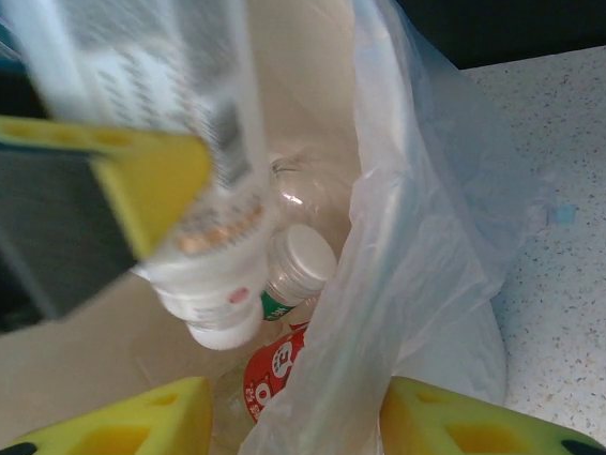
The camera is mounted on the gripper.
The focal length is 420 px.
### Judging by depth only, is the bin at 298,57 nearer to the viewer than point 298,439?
no

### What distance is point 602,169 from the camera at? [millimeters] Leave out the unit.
352

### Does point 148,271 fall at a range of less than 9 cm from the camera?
no

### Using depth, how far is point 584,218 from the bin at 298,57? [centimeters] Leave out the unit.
27.1

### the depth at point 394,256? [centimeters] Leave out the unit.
8.1

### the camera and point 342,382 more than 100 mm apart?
no

